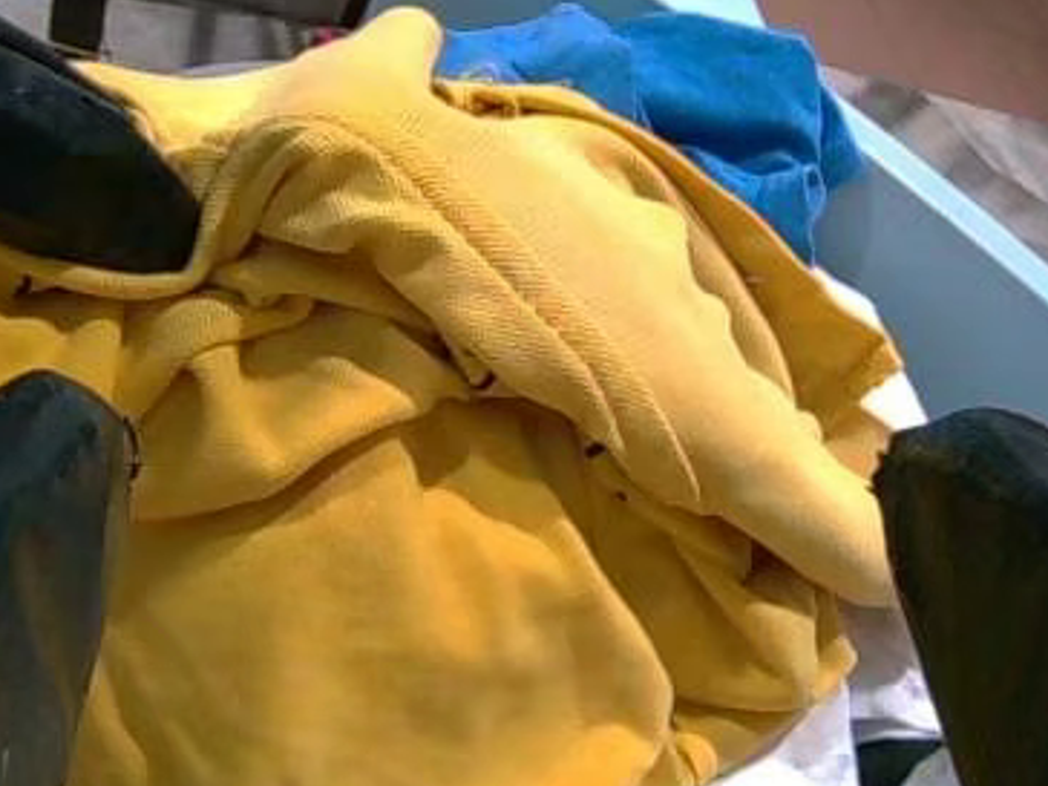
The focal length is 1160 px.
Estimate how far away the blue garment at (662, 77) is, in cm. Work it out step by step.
Actual size ≈ 12.3 cm
Opposite edges: (542, 16), (852, 174)
Size in the image = √((852 − 542)² + (174 − 16)²) = 348 px
Depth = focal length × actual size / size in the image = 1160 × 12.3 / 348 = 41.0 cm
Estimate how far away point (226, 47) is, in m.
1.321
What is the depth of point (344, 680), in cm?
21.5
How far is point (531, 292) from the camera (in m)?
0.214
